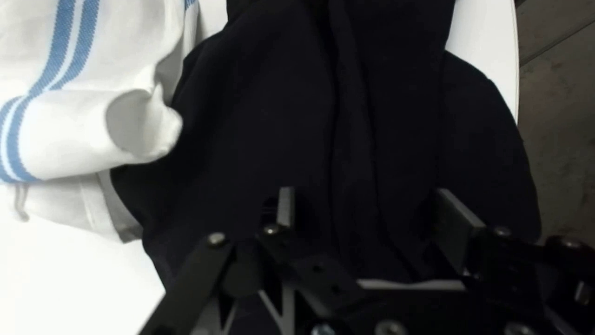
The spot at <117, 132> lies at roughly 18.4 centimetres from the camera.
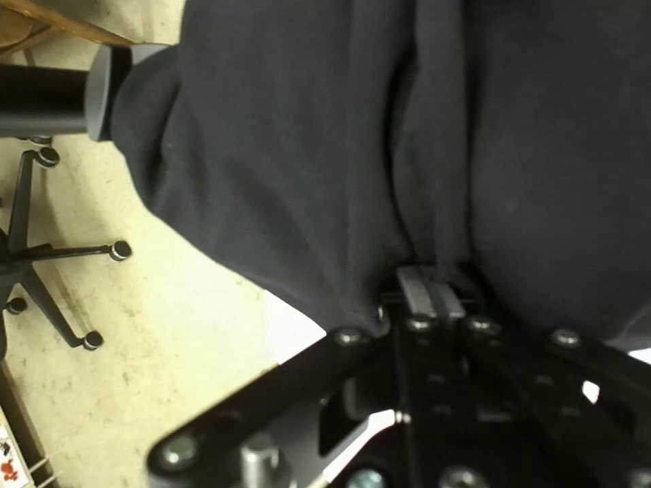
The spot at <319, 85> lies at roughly 15.3 centimetres from the camera.
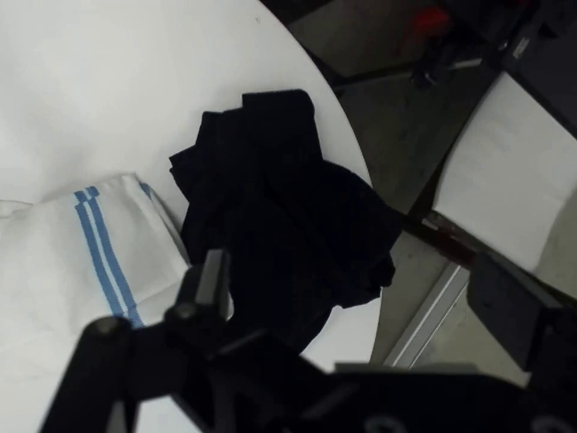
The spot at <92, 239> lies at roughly 41.1 centimetres from the camera.
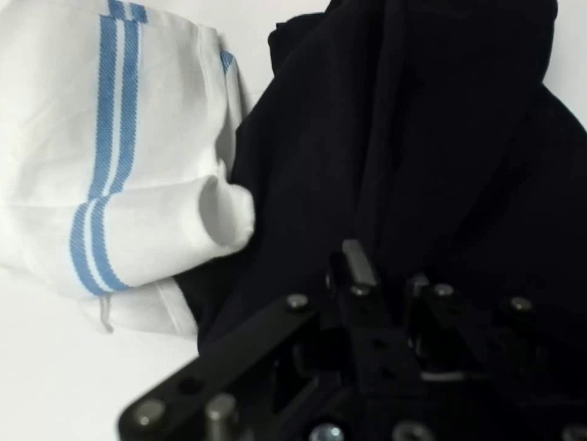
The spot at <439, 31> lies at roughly 23.1 centimetres from the camera.
